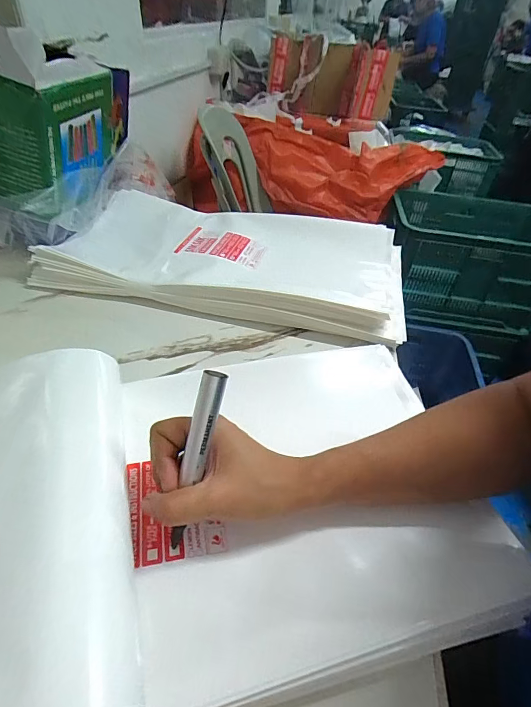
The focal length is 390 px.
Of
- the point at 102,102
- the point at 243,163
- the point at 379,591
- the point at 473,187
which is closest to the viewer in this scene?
the point at 379,591

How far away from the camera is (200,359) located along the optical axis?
0.45 m

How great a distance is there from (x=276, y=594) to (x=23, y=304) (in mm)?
447

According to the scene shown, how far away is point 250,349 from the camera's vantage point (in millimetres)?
476

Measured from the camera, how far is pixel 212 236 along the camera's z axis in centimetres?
60.9

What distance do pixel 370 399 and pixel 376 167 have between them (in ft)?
3.66

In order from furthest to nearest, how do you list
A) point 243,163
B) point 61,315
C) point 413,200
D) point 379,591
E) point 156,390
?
point 413,200 > point 243,163 > point 61,315 > point 156,390 > point 379,591

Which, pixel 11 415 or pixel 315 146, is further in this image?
pixel 315 146

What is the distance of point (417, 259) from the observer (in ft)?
3.83

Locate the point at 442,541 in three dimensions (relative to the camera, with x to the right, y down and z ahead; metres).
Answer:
(0.133, 0.142, 0.297)

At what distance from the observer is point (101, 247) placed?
56.6cm

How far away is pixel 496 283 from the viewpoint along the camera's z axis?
1.21 m

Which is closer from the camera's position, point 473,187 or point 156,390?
point 156,390

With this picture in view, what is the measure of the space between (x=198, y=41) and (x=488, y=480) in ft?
4.47

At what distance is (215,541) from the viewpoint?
0.918 feet

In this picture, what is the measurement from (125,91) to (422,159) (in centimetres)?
109.4

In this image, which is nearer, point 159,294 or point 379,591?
point 379,591

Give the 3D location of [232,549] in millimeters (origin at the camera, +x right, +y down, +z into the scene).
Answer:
(-23, 138, 277)

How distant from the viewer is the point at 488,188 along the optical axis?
6.309 ft

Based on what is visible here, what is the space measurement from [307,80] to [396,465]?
145.5 cm

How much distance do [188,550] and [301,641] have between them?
0.301 ft

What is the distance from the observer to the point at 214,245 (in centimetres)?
58.4

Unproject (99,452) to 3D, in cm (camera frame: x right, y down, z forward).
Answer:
(-13.0, 7.8, 30.9)
